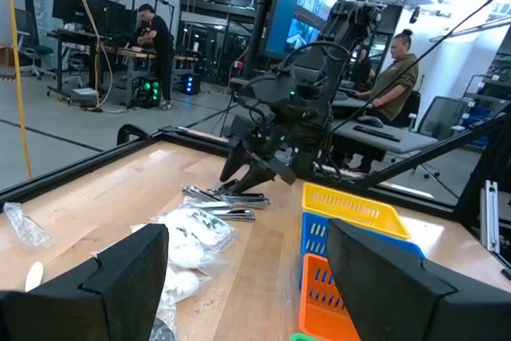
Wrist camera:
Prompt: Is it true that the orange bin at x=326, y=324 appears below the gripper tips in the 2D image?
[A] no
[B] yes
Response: [B] yes

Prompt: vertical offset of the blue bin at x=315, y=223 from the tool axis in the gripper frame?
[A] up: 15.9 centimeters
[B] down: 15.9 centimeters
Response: [B] down: 15.9 centimeters

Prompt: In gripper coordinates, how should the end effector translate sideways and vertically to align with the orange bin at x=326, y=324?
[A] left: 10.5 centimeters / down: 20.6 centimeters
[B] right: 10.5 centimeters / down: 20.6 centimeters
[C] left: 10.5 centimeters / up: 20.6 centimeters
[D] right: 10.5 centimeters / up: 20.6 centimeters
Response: [B] right: 10.5 centimeters / down: 20.6 centimeters

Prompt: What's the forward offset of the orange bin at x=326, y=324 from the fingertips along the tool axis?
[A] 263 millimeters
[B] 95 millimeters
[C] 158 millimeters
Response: [C] 158 millimeters

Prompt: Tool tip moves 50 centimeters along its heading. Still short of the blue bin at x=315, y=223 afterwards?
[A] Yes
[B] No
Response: [B] No

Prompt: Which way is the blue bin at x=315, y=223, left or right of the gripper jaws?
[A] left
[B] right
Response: [B] right

